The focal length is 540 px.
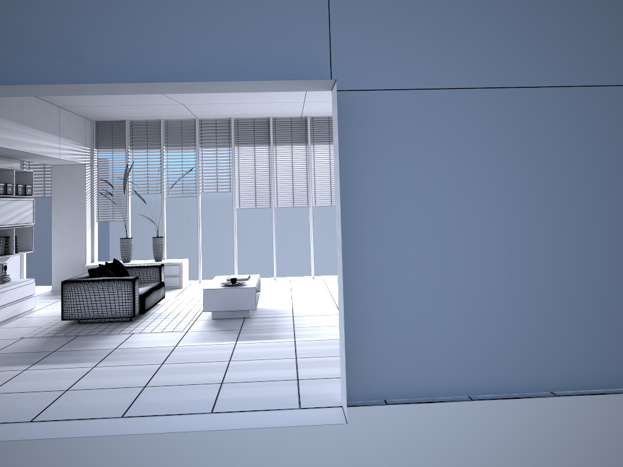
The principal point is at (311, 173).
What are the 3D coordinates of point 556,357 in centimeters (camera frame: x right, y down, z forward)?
(177, 133, 388)

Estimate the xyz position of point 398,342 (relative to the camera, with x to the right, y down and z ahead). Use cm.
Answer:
(62, 120, 383)

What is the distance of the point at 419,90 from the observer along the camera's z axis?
394cm

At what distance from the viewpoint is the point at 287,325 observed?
624 cm

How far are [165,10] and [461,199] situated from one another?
2550 mm

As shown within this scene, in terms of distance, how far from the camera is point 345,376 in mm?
3441

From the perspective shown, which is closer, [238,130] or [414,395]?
[414,395]

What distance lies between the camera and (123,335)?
19.6 ft

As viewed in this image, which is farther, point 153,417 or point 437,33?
point 437,33

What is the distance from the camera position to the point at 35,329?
636 centimetres

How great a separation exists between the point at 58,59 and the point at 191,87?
3.37 ft

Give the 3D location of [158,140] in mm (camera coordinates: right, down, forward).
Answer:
(-2934, -636, 10282)

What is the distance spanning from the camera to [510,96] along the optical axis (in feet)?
13.0

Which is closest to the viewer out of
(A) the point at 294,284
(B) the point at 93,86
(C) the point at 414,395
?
(B) the point at 93,86

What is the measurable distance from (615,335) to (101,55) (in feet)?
13.9

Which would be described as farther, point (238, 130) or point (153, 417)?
point (238, 130)

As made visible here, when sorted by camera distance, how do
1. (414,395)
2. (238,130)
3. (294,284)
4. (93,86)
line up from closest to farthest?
(93,86) < (414,395) < (294,284) < (238,130)

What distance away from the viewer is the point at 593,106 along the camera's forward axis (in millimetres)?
3996

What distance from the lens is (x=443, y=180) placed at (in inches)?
154

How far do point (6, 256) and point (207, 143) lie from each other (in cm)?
392

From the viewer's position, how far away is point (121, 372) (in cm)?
462

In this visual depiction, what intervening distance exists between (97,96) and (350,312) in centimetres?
572

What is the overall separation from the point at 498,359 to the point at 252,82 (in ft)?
8.60
